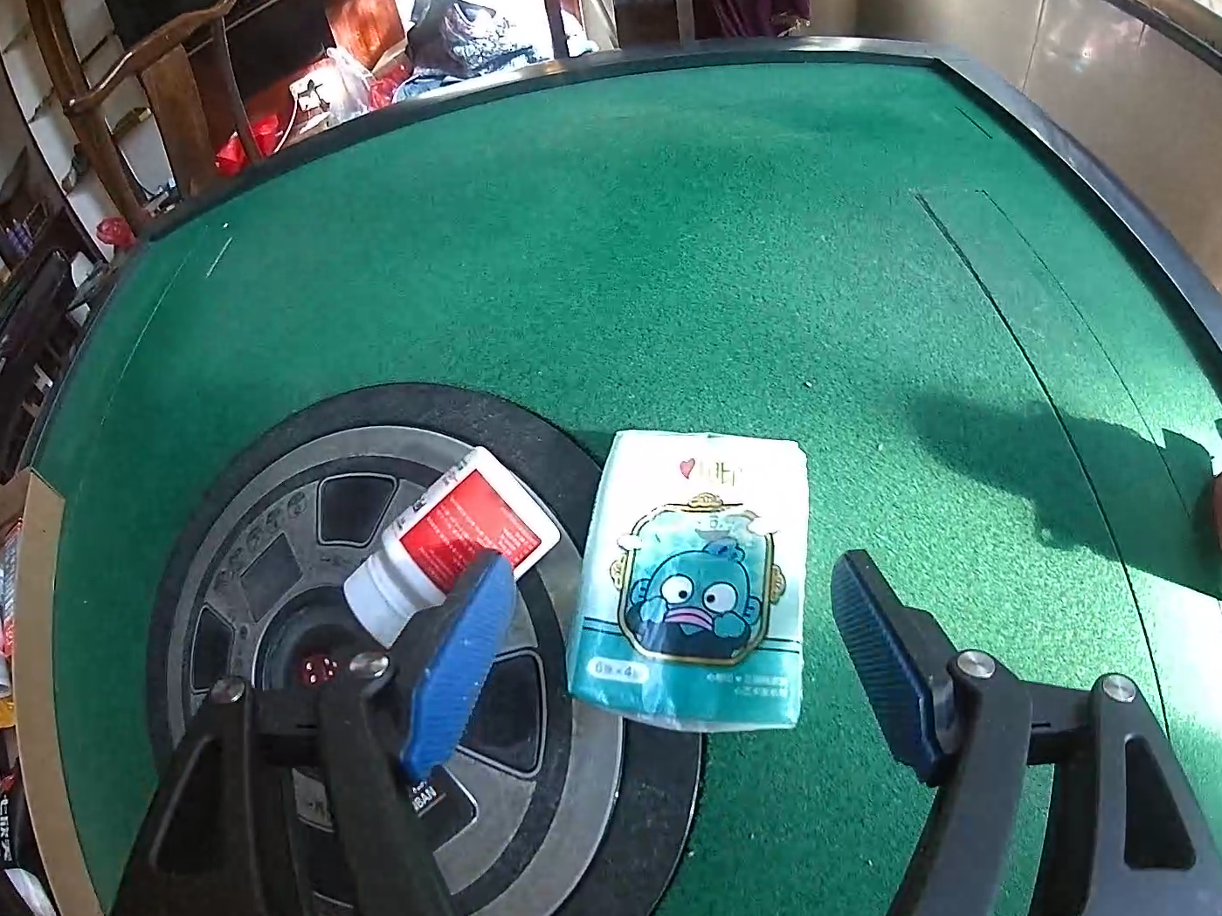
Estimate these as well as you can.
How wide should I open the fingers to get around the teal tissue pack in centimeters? around 5.5cm
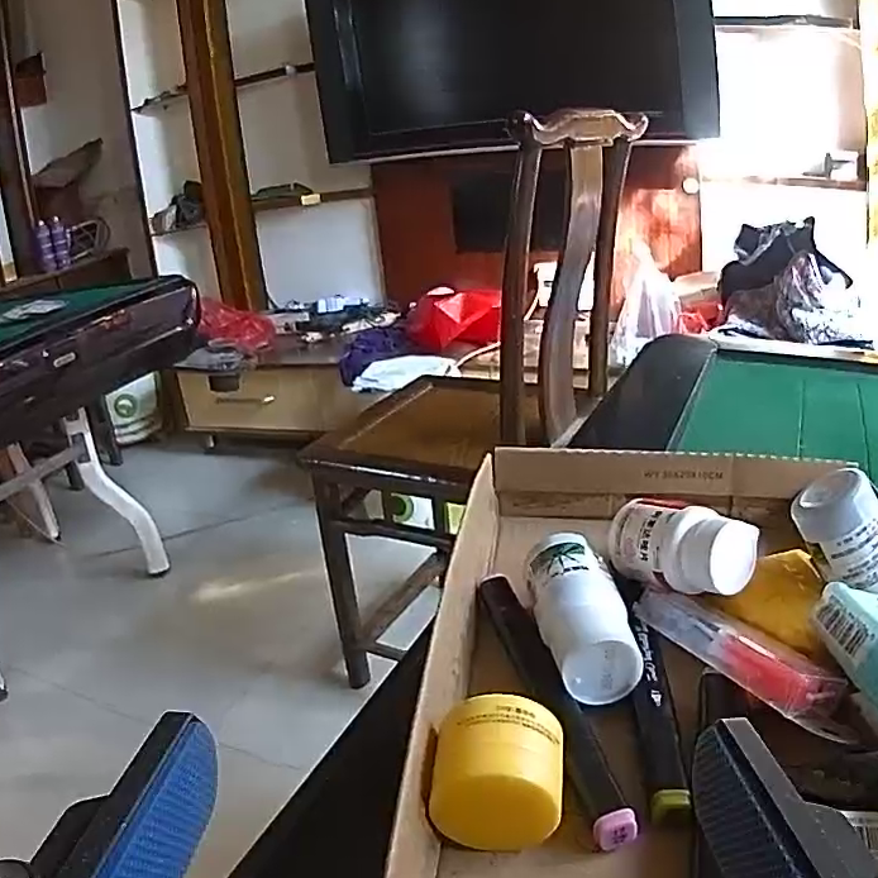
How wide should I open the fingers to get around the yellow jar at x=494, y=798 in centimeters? around 3.7cm
